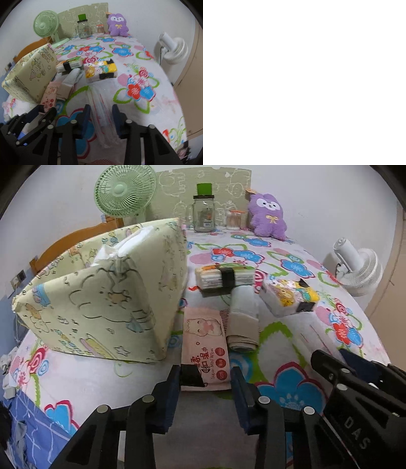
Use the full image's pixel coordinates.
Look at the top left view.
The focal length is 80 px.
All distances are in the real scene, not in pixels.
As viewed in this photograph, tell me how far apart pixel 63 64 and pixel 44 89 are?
0.286 ft

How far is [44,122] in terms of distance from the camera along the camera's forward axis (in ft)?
0.257

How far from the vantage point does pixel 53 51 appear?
19.3cm

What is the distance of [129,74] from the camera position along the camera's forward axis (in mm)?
186

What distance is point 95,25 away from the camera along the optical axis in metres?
0.494

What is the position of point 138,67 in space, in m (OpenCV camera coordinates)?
(0.107, -0.056, 0.201)

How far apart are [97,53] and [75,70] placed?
13.0cm

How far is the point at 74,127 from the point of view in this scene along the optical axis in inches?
2.76

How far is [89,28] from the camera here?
0.430 meters

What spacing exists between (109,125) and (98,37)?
498 millimetres

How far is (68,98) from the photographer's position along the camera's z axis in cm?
15.8

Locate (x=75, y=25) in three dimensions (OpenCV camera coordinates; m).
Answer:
(-0.219, -0.523, 0.487)

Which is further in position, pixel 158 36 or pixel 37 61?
pixel 158 36

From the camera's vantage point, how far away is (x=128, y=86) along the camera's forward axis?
0.164 metres

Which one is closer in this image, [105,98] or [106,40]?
[105,98]

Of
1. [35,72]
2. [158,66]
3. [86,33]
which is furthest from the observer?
[86,33]

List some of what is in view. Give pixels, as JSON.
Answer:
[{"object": "clear plastic bag", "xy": [102, 114]}]

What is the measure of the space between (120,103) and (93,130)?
0.224 ft
